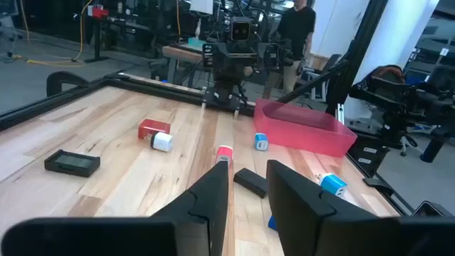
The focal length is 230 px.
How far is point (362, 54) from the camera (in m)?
0.682
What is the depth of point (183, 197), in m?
0.069
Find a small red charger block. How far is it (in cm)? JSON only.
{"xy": [151, 126], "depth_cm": 47.0}
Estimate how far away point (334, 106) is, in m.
0.759
